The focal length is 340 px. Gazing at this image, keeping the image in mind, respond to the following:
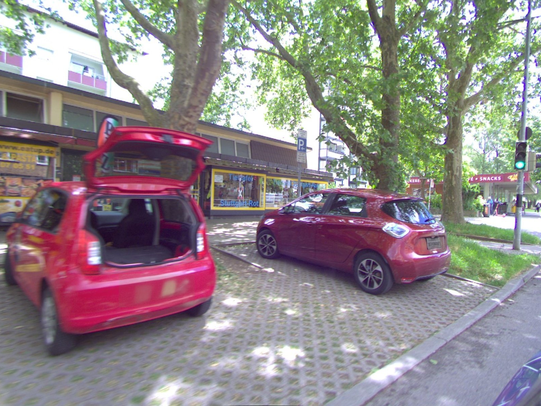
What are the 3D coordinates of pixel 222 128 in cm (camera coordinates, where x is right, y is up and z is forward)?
(-213, 321, 1496)

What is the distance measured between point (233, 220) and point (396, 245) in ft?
32.0

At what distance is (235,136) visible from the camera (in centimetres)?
1623

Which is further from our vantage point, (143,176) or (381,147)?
(381,147)

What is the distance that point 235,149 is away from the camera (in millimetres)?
16170

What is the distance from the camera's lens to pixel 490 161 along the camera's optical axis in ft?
203

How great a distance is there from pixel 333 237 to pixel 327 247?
25 centimetres

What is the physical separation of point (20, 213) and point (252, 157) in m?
13.2

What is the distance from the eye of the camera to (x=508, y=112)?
2185 centimetres

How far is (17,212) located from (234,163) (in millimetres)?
9877

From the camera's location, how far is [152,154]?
311 centimetres

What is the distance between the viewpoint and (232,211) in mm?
14826

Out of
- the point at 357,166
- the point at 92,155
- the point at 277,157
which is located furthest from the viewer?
the point at 277,157

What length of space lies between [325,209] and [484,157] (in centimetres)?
6814

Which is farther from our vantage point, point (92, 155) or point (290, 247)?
point (290, 247)

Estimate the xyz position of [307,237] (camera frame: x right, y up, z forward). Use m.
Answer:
(0.68, -0.60, 6.18)

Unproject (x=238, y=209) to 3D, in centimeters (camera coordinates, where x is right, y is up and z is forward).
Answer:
(-145, -27, 1512)

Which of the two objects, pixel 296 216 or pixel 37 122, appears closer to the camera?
pixel 296 216

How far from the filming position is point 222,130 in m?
15.2

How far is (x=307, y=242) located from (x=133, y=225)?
3237mm

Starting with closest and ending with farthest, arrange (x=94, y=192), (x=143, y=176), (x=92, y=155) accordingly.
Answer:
1. (x=92, y=155)
2. (x=94, y=192)
3. (x=143, y=176)

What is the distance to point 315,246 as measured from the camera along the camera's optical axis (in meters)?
6.09

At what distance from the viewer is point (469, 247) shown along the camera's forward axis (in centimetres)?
760
